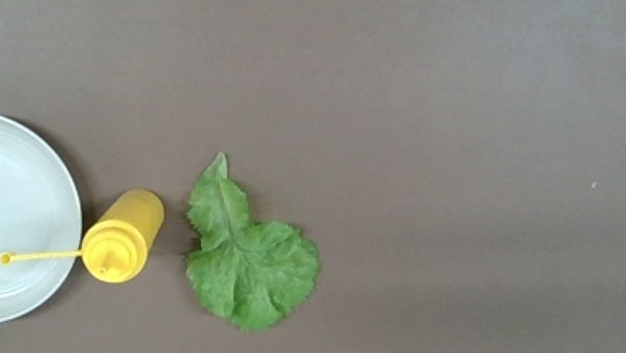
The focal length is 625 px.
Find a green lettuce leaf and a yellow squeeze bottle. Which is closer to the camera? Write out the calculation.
Green lettuce leaf: at (252, 260), depth ≈ 58.8 cm
Yellow squeeze bottle: at (122, 234), depth ≈ 44.7 cm
Comparison: 44.7 < 58.8
Answer: yellow squeeze bottle
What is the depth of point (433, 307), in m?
0.62
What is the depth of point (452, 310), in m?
0.62
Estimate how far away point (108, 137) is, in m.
0.58
